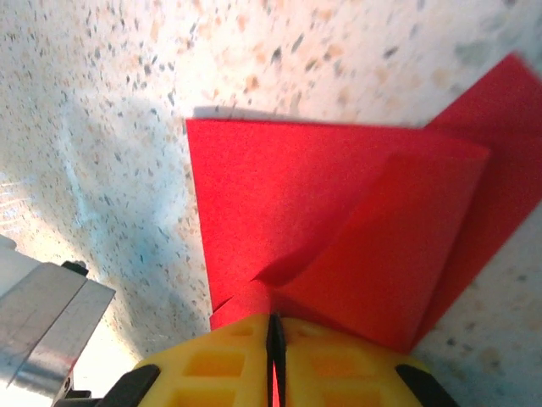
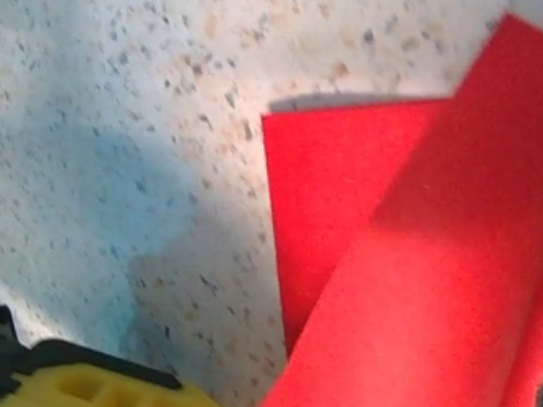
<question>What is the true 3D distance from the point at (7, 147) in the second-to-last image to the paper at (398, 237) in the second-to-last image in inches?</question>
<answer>10.0 inches</answer>
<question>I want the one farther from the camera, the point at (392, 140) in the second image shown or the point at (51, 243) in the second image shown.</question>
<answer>the point at (51, 243) in the second image shown</answer>
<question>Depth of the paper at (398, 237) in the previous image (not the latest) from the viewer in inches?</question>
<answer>2.3 inches</answer>
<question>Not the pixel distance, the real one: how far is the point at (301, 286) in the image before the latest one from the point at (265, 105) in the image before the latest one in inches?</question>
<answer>1.6 inches</answer>
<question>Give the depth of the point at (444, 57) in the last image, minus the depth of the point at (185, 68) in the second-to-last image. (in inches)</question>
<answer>1.0 inches</answer>
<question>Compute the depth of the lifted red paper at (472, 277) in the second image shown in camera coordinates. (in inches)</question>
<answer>4.0 inches</answer>
